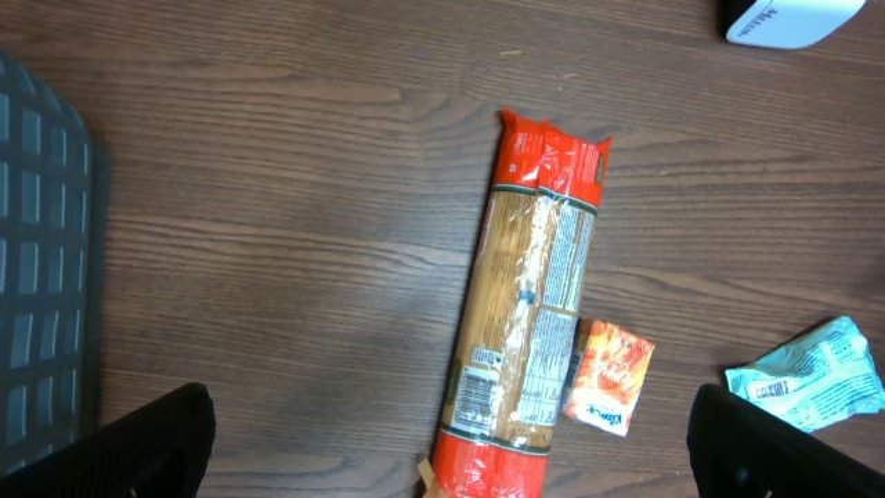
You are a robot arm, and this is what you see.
Quick one: depth of the grey grid? Reply in plain English.
From where the picture was taken, the grey grid is about 244 mm away.

Please say if the grey grid is on the left or right of the tool. Reply in plain English.
To center on the grey grid, the arm must translate left.

Estimate the straight-line distance from the gripper tips to the small orange packet. Reply in plain English.
Measured at the fingertips, my distance to the small orange packet is 272 mm.

Find how much the grey grid is above or below the end effector axis, per the wrist camera. Reply in plain English.
In the wrist view, the vertical jog that puts the tool tip in line with the grey grid is 21 mm up.

